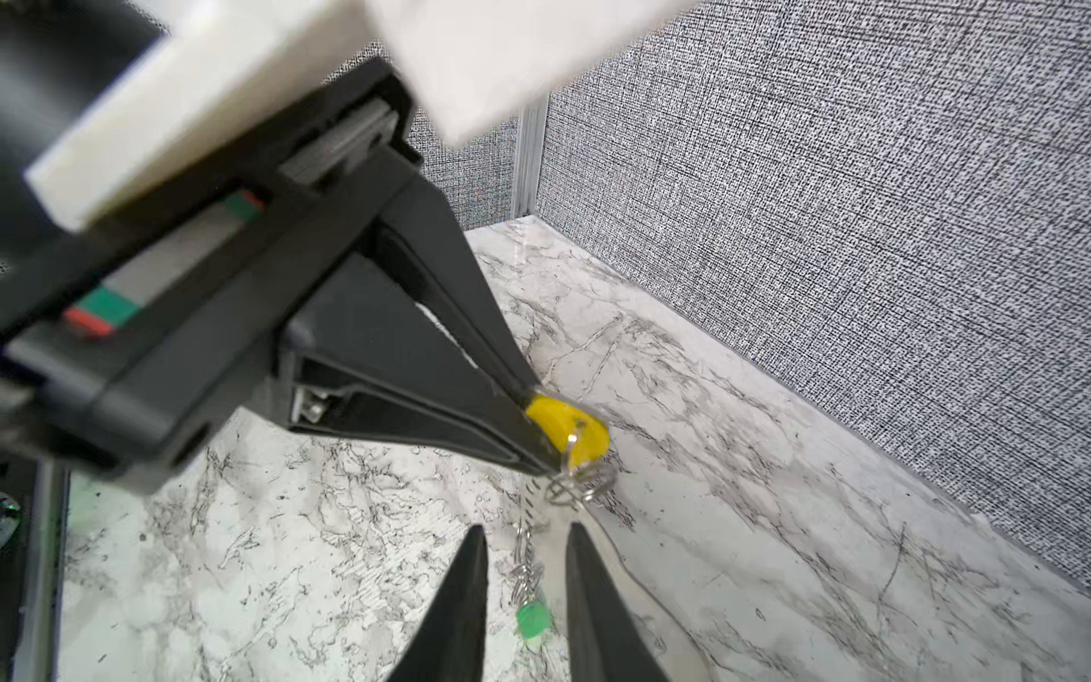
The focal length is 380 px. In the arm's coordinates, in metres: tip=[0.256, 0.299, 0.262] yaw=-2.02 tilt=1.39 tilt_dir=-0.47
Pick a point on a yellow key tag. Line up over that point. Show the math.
Yellow key tag: pixel (566, 433)
Where the gripper would land: below the picture
Offset right in the picture ≈ 0.010 m
Offset up in the picture ≈ 0.019 m
Picture right, in the arm's axes = (cos(yaw), sin(yaw)) = (cos(-2.02), sin(-2.02)) = (-0.434, -0.901)
Picture up, in the arm's axes = (-sin(yaw), cos(yaw)) = (0.901, -0.434)
Move = offset right × picture right + offset up × picture up = 0.010 × (-0.434, -0.901) + 0.019 × (0.901, -0.434) = (0.013, -0.017) m
Goal = tip + move = (0.256, 0.299) + (0.013, -0.017) = (0.269, 0.282) m
Length of the move = √(0.013² + (-0.017)²) = 0.021 m
Lined up before moving (within 0.02 m)? 0.021 ≥ 0.02, so no
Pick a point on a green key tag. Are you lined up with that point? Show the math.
Green key tag: pixel (532, 620)
Where the gripper would land: below the picture
Offset right in the picture ≈ 0.034 m
Offset up in the picture ≈ 0.061 m
Picture right, in the arm's axes = (cos(yaw), sin(yaw)) = (cos(-2.02), sin(-2.02)) = (-0.434, -0.901)
Picture up, in the arm's axes = (-sin(yaw), cos(yaw)) = (0.901, -0.434)
Move = offset right × picture right + offset up × picture up = 0.034 × (-0.434, -0.901) + 0.061 × (0.901, -0.434) = (0.040, -0.057) m
Goal = tip + move = (0.256, 0.299) + (0.040, -0.057) = (0.296, 0.242) m
Length of the move = √(0.040² + (-0.057)²) = 0.070 m
Lined up (within 0.02 m)? 0.070 ≥ 0.02, so no
